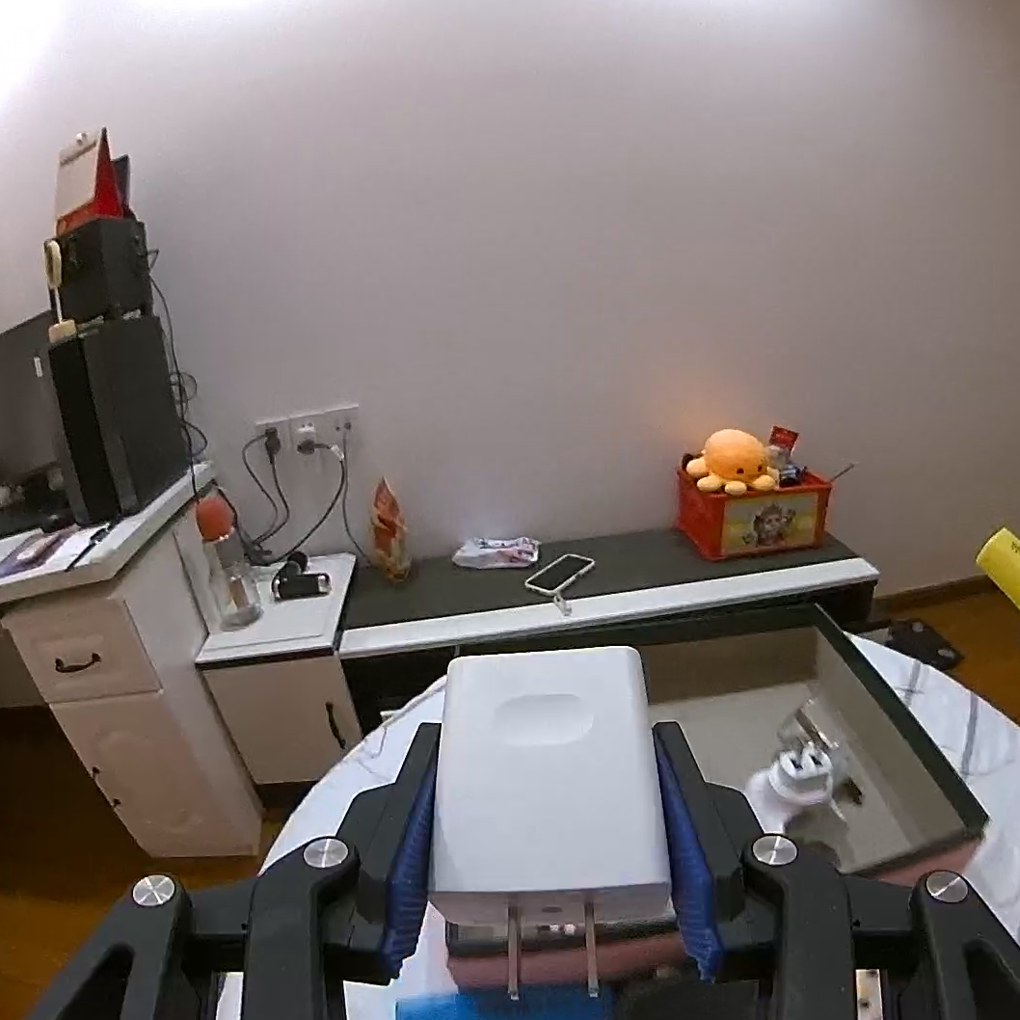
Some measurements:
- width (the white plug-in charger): 3.7 centimeters
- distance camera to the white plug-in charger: 8.9 centimeters
